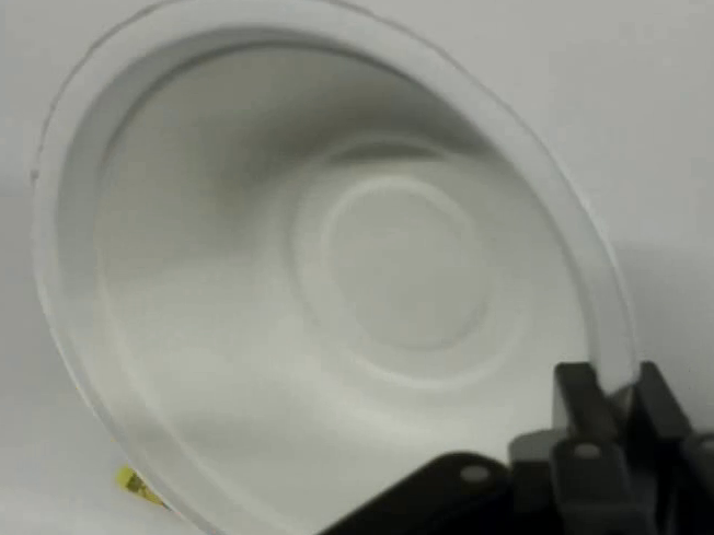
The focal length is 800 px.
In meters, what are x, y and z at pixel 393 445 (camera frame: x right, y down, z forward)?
(0.011, 0.053, 0.235)

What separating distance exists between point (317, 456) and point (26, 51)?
0.193 metres

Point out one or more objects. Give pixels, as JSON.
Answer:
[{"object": "white bowl", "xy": [407, 267]}]

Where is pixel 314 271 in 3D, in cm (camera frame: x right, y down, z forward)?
(-1.2, 0.1, 23.8)

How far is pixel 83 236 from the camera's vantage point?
0.222m

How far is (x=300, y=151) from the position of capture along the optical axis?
219mm

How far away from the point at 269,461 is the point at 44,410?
0.186m

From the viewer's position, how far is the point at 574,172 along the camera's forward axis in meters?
0.294

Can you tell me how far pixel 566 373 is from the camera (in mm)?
157

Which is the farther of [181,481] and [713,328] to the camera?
[713,328]

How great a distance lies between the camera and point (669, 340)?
310mm

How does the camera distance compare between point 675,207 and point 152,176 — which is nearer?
point 152,176

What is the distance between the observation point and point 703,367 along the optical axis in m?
0.312

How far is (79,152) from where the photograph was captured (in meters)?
0.210

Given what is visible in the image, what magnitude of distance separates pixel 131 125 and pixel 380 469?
11.5cm

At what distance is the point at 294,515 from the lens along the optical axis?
0.750ft

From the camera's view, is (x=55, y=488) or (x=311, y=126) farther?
(x=55, y=488)

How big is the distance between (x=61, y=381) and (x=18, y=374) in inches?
0.78
